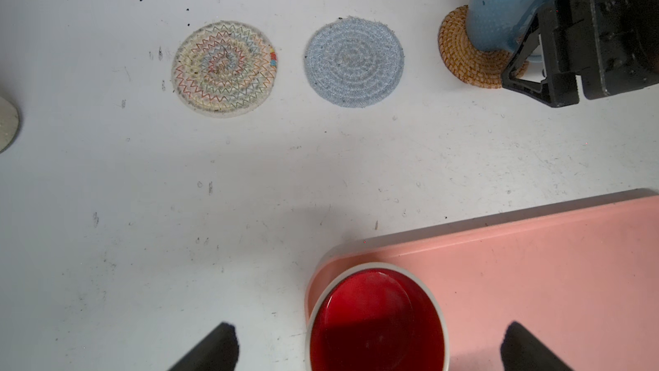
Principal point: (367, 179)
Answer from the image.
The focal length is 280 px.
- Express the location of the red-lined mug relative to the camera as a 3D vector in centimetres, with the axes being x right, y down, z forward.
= (0.7, 12.4, 22.9)
